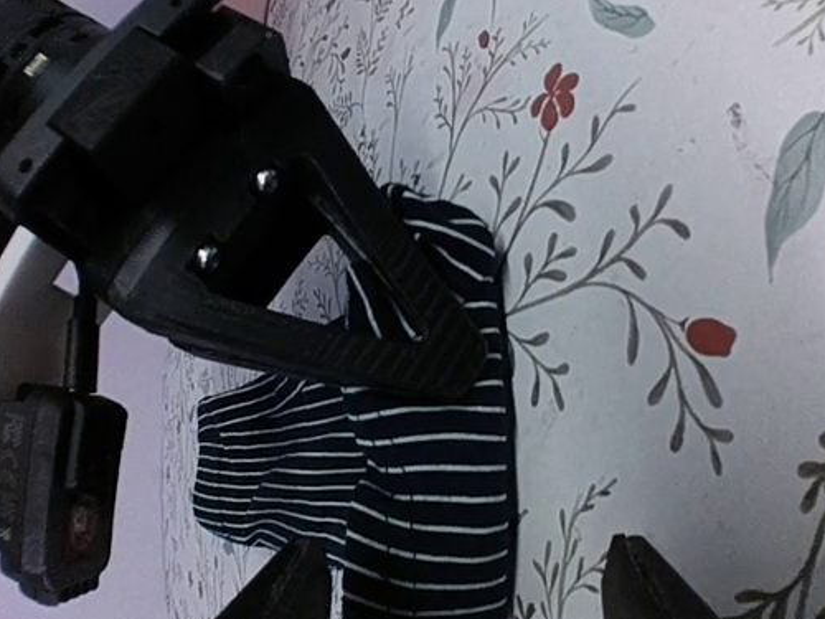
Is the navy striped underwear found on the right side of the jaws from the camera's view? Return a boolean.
False
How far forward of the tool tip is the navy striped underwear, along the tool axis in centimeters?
The navy striped underwear is 2.8 cm ahead.
